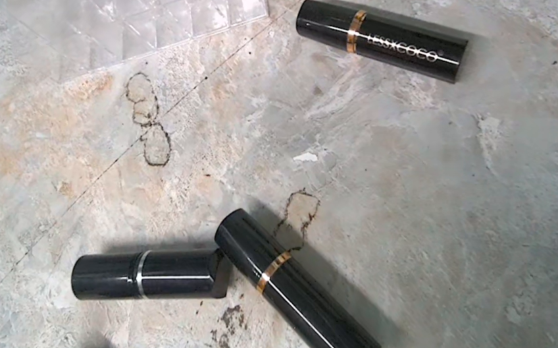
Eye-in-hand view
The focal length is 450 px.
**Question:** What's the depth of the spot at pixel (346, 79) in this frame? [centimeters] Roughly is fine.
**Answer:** 21 cm

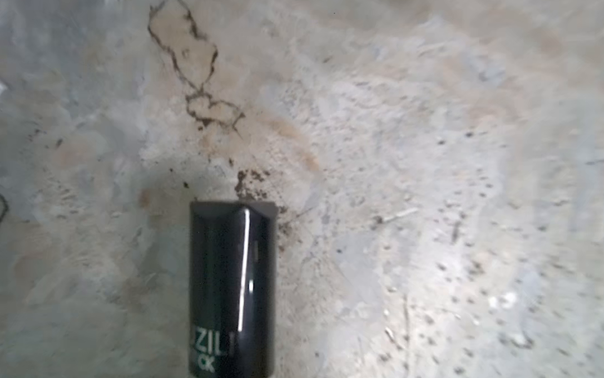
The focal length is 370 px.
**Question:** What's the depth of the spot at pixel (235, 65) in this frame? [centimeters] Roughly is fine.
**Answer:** 12 cm

